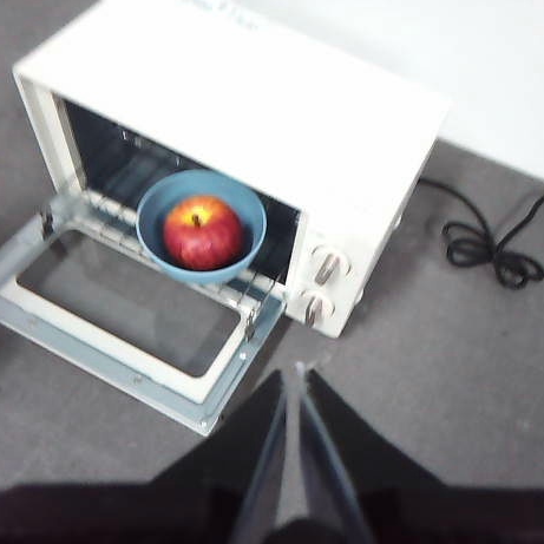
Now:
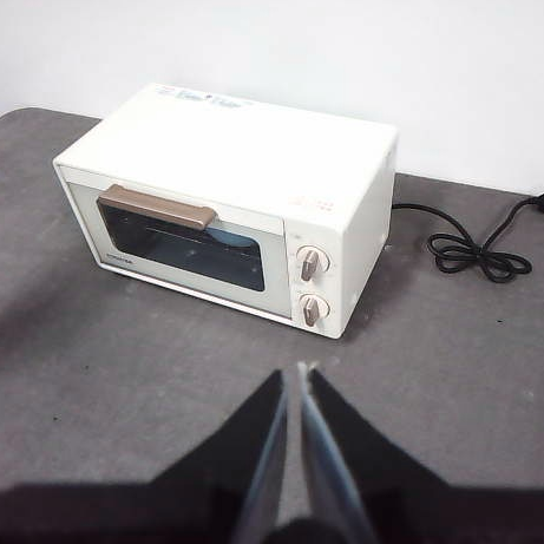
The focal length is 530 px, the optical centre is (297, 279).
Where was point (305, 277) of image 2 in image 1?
[319, 281]
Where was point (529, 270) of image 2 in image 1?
[541, 278]
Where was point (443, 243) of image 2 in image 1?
[458, 234]
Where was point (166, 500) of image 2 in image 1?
on the gripper
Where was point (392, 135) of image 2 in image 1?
[444, 113]
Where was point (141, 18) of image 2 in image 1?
out of view
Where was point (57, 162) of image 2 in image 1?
[17, 73]
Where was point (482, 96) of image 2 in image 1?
[539, 67]
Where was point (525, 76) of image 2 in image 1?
out of view
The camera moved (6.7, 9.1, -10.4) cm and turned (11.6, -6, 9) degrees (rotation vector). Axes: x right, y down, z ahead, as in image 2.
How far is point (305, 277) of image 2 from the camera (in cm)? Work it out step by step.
Match in image 1: (319, 281)
Lens distortion: small
Corrected for the turn = (319, 281) rotated by (-11.6, 6, -9) degrees = (385, 382)
Parallax in y = 382 − 277 = 105 px
Pixels from centre = 382 − 279 = 103 px
Depth = (focal length × move down − pixels from centre × move ahead) / parallax = (530 × 9.1 − 103 × (-10.4)) / 105 = (4823 − (-1071.2)) / 105 = 5894.2 / 105 = 56.1 cm
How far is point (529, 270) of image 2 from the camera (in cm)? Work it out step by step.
Match in image 1: (541, 278)
Lens distortion: small
Corrected for the turn = (541, 278) rotated by (-11.6, 6, -9) degrees = (621, 343)
Parallax in x = 621 − 529 = 92 px
Pixels from centre = 621 − 297 = 324 px
Depth = (focal length × move right − pixels from centre × move ahead) / parallax = (530 × 6.7 − 324 × (-10.4)) / 92 = (3551 − (-3369.6)) / 92 = 6920.6 / 92 = 75.2 cm
